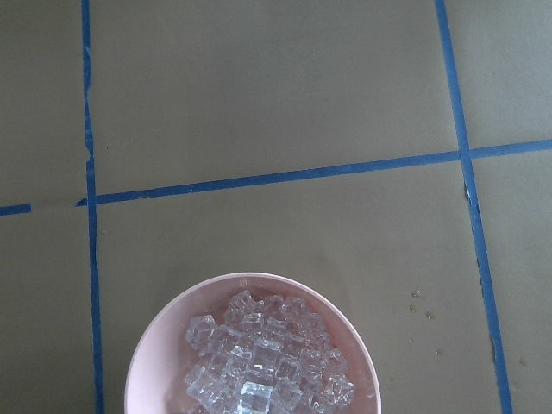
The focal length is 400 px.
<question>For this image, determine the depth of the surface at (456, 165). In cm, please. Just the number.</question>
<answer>41.1</answer>
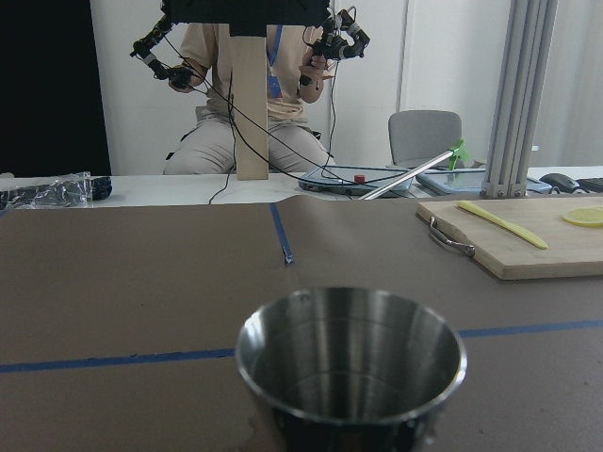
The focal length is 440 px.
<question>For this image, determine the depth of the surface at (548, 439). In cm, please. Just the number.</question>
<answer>25.6</answer>
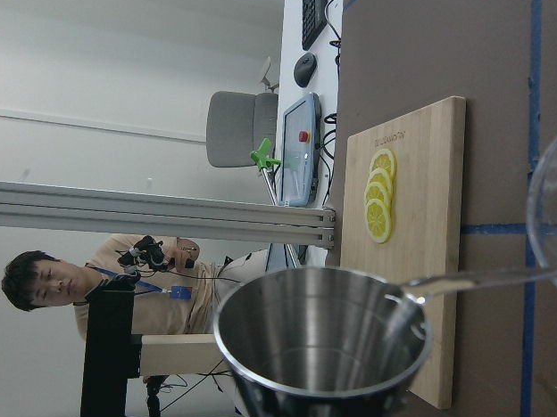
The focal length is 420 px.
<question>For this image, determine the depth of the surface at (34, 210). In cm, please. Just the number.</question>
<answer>57.2</answer>
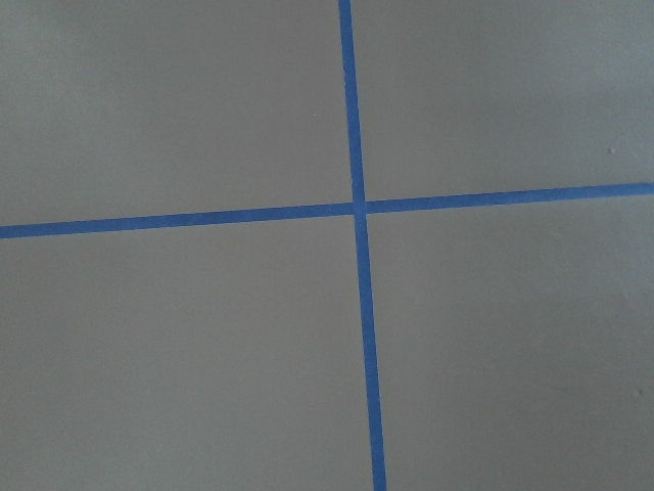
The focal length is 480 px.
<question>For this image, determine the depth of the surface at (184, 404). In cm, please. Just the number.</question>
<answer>37.0</answer>
